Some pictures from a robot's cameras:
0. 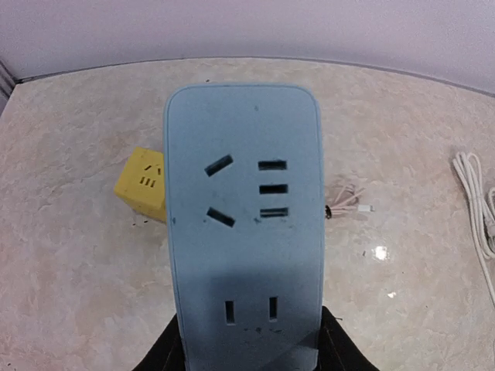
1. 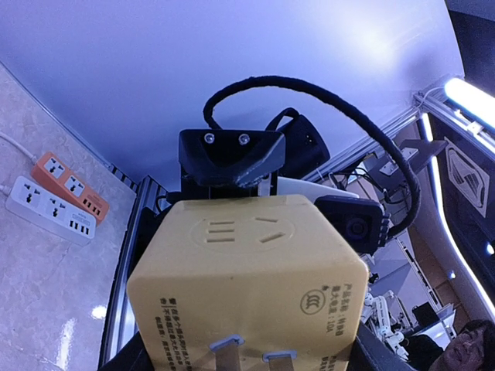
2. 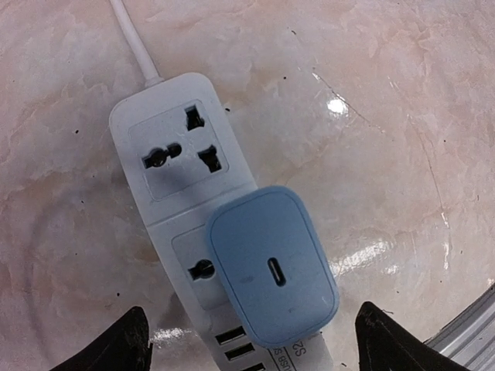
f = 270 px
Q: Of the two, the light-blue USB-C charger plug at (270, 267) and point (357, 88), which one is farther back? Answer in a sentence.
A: Checking the light-blue USB-C charger plug at (270, 267) against point (357, 88), the farther from the camera turns out to be point (357, 88).
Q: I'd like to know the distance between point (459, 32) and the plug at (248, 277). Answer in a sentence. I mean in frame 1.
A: As the crow flies, point (459, 32) to the plug at (248, 277) is 329.6 cm.
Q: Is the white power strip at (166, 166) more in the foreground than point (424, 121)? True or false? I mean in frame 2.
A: True.
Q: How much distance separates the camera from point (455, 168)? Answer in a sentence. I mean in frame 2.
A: Seen from the camera, point (455, 168) lies at a depth of 15.6 cm.
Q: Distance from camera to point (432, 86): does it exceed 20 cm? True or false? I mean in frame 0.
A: True.
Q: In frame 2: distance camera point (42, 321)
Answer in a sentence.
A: Seen from the camera, point (42, 321) lies at a depth of 12.1 cm.
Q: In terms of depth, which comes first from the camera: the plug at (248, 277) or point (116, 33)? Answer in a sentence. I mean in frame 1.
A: Of point (116, 33) and the plug at (248, 277), the one nearer the lens is the plug at (248, 277).
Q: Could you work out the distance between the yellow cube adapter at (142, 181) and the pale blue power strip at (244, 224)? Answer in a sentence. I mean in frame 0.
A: A straight line from the yellow cube adapter at (142, 181) to the pale blue power strip at (244, 224) would be 22.1 cm long.
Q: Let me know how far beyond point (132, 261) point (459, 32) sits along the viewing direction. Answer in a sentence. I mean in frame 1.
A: The depth gap between point (132, 261) and the farther point (459, 32) is 143.5 cm.
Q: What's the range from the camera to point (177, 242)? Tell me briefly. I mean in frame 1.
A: Point (177, 242) is at a depth of 7.5 cm.
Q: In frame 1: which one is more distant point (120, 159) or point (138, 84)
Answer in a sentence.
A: Given point (120, 159) and point (138, 84), the farther one from the lens is point (120, 159).
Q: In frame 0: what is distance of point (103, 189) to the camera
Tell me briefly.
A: Measured from the camera, point (103, 189) is 32.1 cm away.
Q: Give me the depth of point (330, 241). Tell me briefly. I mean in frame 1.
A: Point (330, 241) has a depth from the camera of 7.2 cm.
